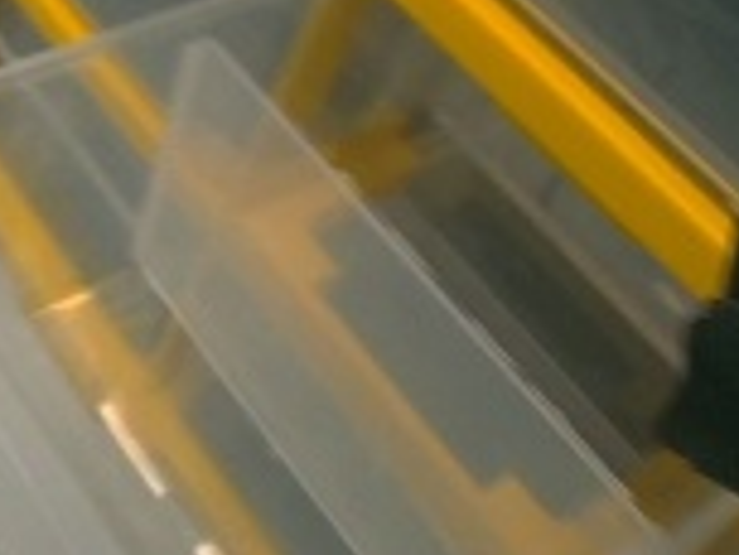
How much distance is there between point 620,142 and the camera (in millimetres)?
179

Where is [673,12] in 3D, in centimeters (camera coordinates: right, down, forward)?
(4.7, -4.2, 17.2)

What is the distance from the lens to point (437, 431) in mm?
182

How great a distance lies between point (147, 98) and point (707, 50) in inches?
3.76

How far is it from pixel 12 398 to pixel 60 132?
0.07 metres

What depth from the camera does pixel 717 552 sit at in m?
0.20

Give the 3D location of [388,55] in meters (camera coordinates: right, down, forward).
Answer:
(0.003, -0.044, 0.211)

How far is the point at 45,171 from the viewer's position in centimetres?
18.4

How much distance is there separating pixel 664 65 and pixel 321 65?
0.243 feet

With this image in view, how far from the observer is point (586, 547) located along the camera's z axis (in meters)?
0.17

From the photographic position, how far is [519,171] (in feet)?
0.67

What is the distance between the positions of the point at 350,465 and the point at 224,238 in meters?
0.05

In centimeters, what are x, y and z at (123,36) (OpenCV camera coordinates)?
(-4.3, -4.2, 17.5)

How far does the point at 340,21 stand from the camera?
21.4 cm

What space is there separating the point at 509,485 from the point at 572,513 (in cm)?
1.1

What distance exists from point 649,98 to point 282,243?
0.218ft

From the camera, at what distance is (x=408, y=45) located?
0.679 ft

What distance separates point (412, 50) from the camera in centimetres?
20.7
